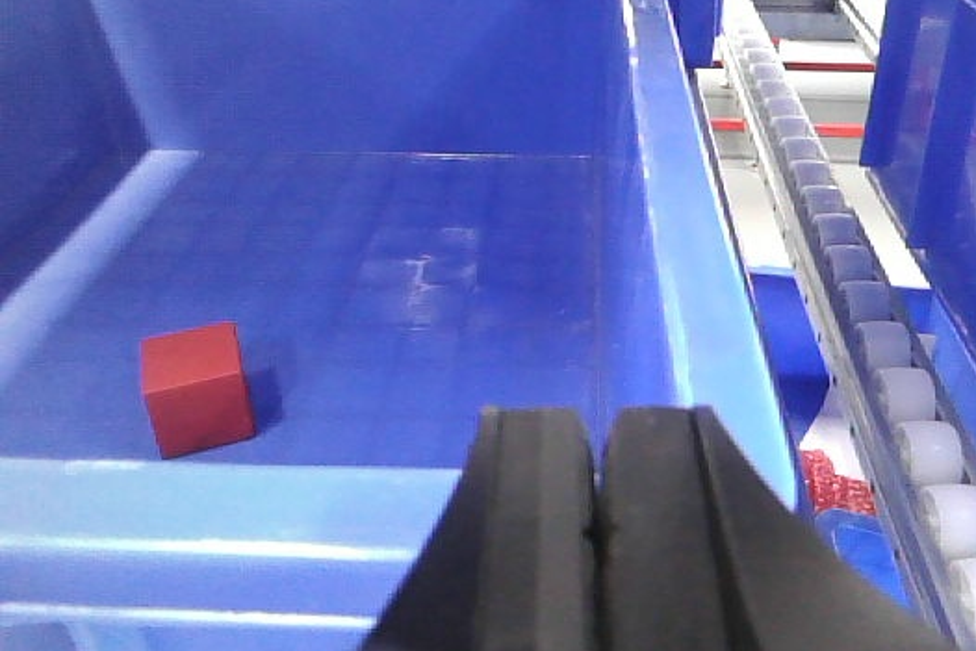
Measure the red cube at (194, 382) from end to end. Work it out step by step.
True span ~ 4.8 cm
Endpoints: (182, 330), (209, 448)
Span in pixels = sqrt((209 - 182)**2 + (448 - 330)**2) = 121 px
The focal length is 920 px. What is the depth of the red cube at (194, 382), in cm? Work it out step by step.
Depth = focal length * true span / span in pixels = 920 * 4.8 / 121 = 36.5 cm
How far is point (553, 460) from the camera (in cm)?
9.6
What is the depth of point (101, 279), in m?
0.47
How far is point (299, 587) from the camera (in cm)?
13.2
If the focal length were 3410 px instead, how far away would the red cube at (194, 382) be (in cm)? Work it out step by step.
Depth = focal length * true span / span in pixels = 3410 * 4.8 / 121 = 135.3 cm
